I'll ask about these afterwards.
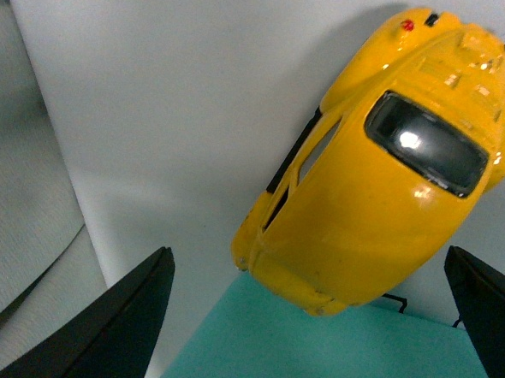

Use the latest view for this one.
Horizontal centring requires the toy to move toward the left.
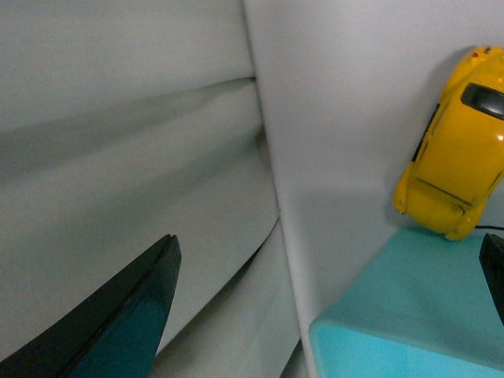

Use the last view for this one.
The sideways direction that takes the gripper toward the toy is right.
